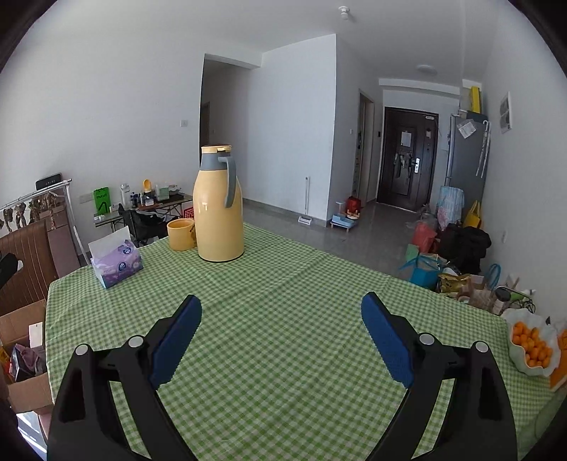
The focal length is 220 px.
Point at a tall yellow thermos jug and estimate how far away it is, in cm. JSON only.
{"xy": [217, 194], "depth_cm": 51.8}
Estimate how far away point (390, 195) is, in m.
4.227
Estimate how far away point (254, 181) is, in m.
3.564
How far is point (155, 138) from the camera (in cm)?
207.7
